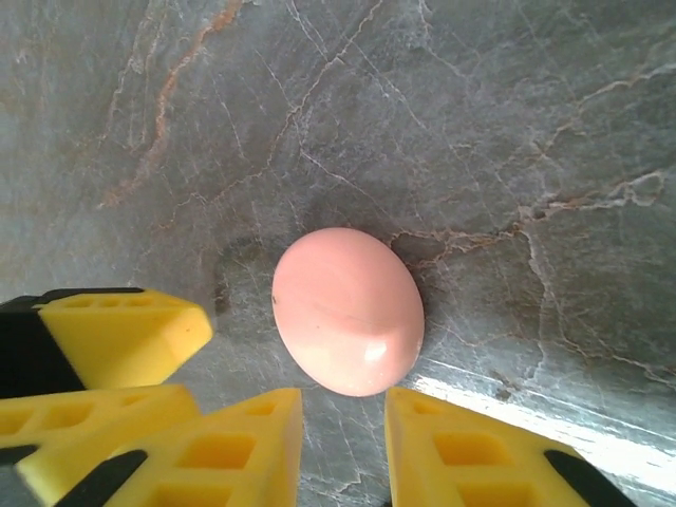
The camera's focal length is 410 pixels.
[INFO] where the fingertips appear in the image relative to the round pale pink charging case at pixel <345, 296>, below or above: below
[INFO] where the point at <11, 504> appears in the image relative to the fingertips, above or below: below
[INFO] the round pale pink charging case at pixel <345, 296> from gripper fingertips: 3 cm
